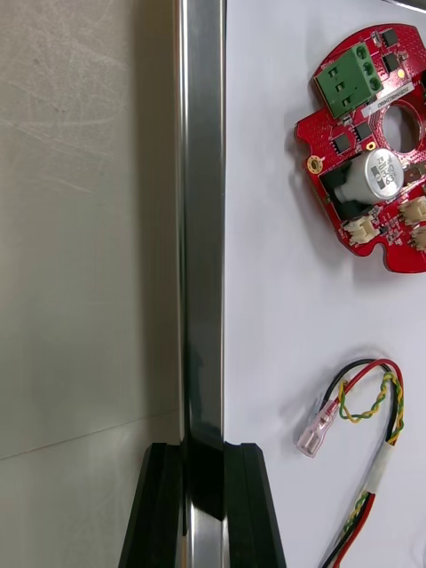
Okay, the surface at x=246, y=354 versus the surface at x=113, y=322: which one's closer to the camera?
A) the surface at x=113, y=322
B) the surface at x=246, y=354
A) the surface at x=113, y=322
I need to know which of the surface at x=125, y=266 and the surface at x=316, y=450 is farther from the camera.
A) the surface at x=316, y=450
B) the surface at x=125, y=266
A) the surface at x=316, y=450
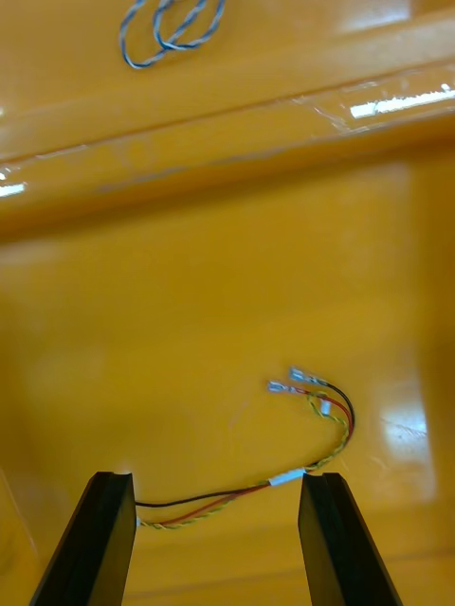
Okay, the surface at x=168, y=42 versus the surface at x=63, y=372: which one's closer to the camera?
A) the surface at x=168, y=42
B) the surface at x=63, y=372
A) the surface at x=168, y=42
I need to know which of the surface at x=218, y=48 and the surface at x=361, y=365 is farther from the camera.
A) the surface at x=361, y=365
B) the surface at x=218, y=48
A) the surface at x=361, y=365
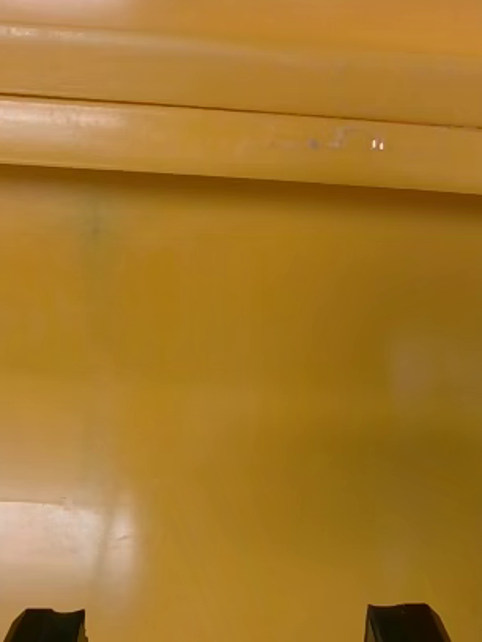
Okay, the surface at x=476, y=620 versus the surface at x=380, y=257: which one's closer to the camera?
A) the surface at x=380, y=257
B) the surface at x=476, y=620
A) the surface at x=380, y=257
